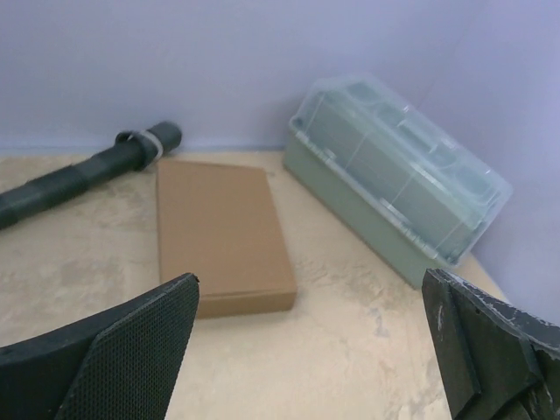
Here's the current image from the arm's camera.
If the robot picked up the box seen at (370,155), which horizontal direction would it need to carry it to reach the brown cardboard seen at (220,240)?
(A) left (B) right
(A)
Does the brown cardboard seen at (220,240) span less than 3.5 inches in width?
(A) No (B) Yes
(A)
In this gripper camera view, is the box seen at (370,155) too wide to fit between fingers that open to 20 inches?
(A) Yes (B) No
(B)
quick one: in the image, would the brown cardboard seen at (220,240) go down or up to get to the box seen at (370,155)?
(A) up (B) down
(A)
